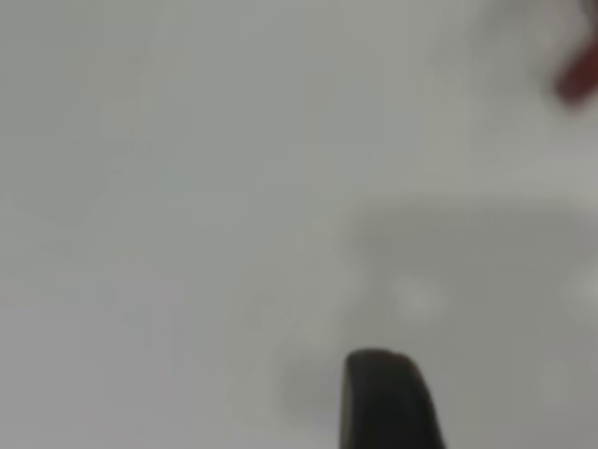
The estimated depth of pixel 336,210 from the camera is 515 mm.
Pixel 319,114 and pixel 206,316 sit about 109 mm from each other.
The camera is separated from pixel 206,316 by 525 mm.
